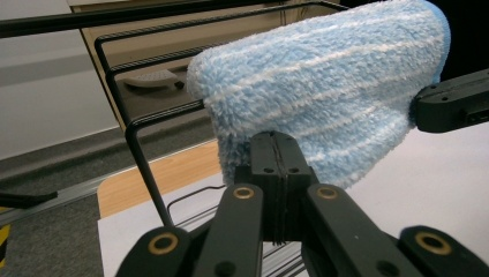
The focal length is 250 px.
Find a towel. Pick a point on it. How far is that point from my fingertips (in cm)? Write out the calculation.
Where the fingertips would meet: pixel (266, 155), depth: about 11.4 cm
Towel: pixel (329, 87), depth: about 12.4 cm
Ahead = object depth - fingertip depth = 12.4 - 11.4 = 1.0 cm
Right of the fingertips: about 3.2 cm
Down from the fingertips: about -3.3 cm
Straight-line distance = sqrt(ahead^2 + right^2 + down^2) = sqrt(1.0^2 + 3.2^2 + (-3.3)^2) = 4.7 cm
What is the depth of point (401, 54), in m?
0.134
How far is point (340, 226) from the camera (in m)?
0.056
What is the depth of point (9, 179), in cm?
115.6
